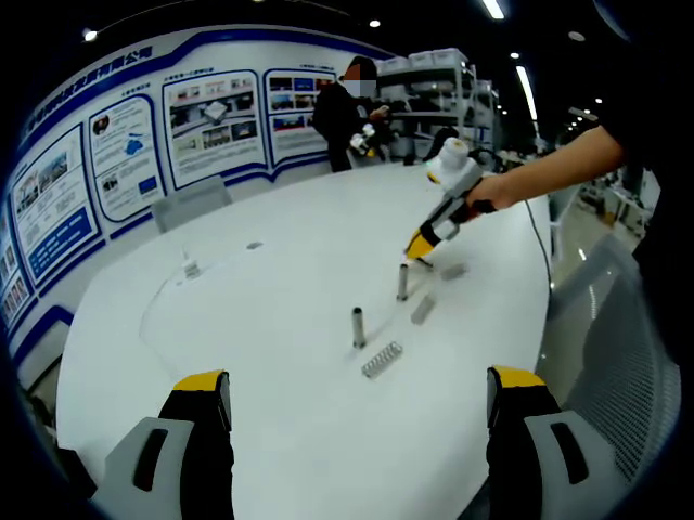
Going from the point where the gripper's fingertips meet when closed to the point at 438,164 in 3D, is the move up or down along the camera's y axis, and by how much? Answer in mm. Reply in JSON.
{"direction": "up", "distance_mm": 204}

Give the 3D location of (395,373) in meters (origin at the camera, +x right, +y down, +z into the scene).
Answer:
(0.045, 0.120, 0.234)

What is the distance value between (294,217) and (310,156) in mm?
2035

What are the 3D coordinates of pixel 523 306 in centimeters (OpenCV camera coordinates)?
(26.9, 6.5, 29.3)

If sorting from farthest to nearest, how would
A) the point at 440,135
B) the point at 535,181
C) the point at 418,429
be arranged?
the point at 440,135
the point at 535,181
the point at 418,429

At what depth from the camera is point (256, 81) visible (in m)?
1.542

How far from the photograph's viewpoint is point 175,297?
0.365 metres

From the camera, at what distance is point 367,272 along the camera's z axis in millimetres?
404

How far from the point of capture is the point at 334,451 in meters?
0.161

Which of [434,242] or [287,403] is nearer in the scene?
[287,403]

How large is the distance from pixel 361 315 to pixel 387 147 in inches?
66.04

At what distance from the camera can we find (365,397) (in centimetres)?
21.2

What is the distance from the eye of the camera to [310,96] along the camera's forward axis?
2.016 m

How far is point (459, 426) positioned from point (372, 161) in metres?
1.643

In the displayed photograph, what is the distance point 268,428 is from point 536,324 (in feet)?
1.234

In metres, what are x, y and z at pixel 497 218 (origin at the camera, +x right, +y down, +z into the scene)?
(0.438, -0.146, 0.603)

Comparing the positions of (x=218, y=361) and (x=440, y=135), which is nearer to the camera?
(x=218, y=361)

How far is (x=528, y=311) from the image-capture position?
282 millimetres

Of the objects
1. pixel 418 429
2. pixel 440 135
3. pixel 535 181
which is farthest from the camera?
pixel 440 135

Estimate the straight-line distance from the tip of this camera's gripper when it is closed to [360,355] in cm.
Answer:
15.2

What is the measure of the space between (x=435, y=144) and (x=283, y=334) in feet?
7.927

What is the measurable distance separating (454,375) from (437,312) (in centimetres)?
10.5

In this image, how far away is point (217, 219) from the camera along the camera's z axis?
2.548 ft

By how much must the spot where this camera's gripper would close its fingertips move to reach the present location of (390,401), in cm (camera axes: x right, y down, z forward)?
(3.3, 8.1, 9.0)

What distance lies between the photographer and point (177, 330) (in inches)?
11.37

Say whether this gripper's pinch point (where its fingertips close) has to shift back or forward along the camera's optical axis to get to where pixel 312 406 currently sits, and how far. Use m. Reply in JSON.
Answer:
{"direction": "forward", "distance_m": 0.088}

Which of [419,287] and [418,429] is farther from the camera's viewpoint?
[419,287]
